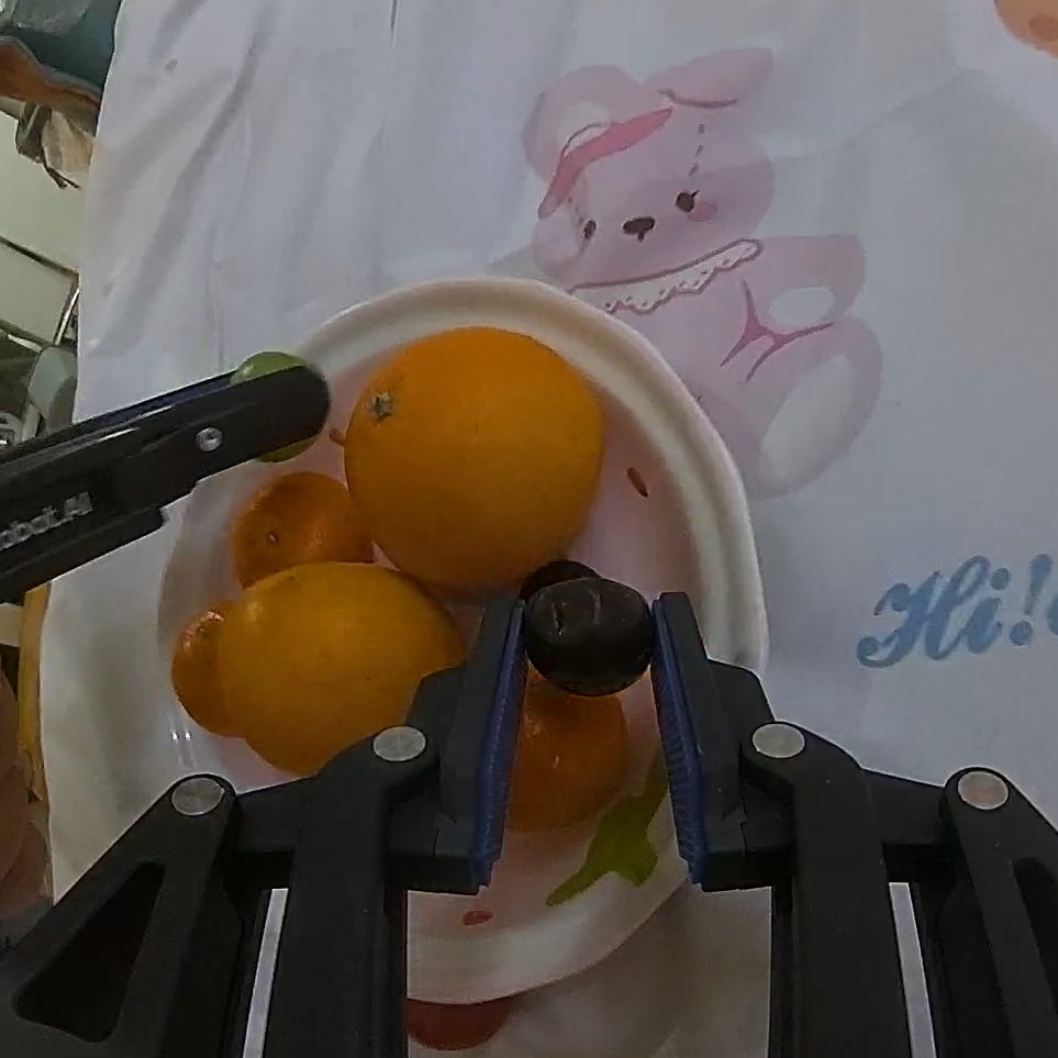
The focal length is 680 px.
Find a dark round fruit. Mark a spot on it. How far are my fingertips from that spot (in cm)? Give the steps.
Where the fingertips would meet: pixel (594, 631), depth: about 12.9 cm
Dark round fruit: pixel (589, 632), depth: about 11.0 cm
Forward = object depth - fingertip depth = 11.0 - 12.9 = -1.9 cm
Right of the fingertips: about -0.1 cm
Down from the fingertips: about -0.5 cm
Distance = sqrt(forward^2 + right^2 + down^2) = sqrt((-1.9)^2 + (-0.1)^2 + (-0.5)^2) = 2.0 cm
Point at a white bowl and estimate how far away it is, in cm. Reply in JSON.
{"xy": [704, 440], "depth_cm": 14.2}
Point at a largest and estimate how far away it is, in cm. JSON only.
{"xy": [474, 456], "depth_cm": 13.9}
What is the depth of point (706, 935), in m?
0.120
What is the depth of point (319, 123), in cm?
27.2
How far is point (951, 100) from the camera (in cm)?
14.0
